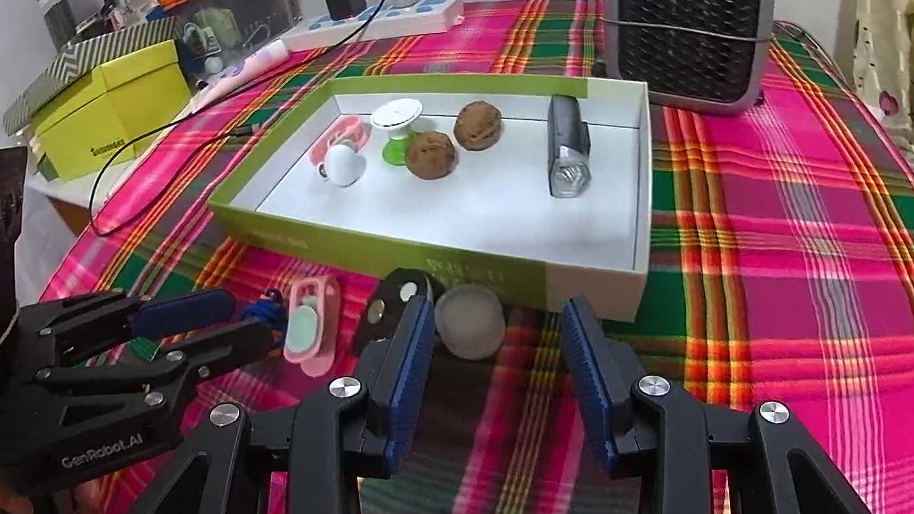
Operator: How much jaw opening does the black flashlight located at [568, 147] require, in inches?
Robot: 0.9
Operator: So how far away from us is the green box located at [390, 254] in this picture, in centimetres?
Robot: 17.6
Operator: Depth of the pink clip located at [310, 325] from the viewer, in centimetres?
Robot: 15.6
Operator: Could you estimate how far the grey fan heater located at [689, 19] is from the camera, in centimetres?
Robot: 22.1
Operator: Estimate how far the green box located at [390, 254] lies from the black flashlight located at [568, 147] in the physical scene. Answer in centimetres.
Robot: 10.4
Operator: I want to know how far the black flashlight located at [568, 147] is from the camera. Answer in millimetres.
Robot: 209
